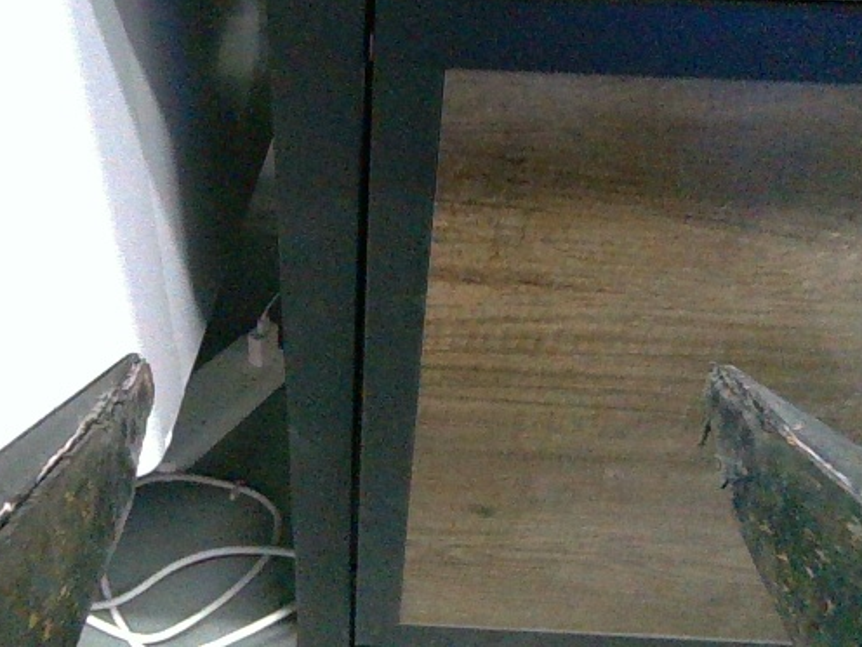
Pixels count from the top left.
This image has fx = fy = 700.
Query: would 30 cm of forward travel leave the gripper short of the wooden tier seen at (x=643, y=336)
Answer yes or no.
Result: No
